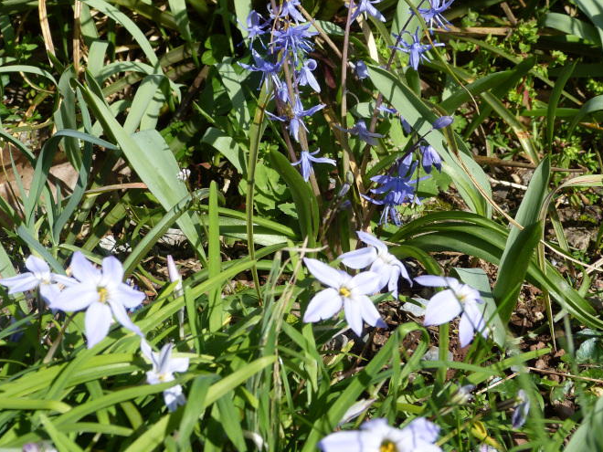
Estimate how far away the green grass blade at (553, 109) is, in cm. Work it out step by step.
Opposite edges: (575, 61), (549, 151)
Real size ~ 6.9 cm
Size in the image = sqrt((575 - 549)**2 + (151 - 61)**2) = 94 px
Focal length ~ 1100 px
Distance = focal length * real size / size in the image = 1100 * 6.9 / 94 = 80.7 cm
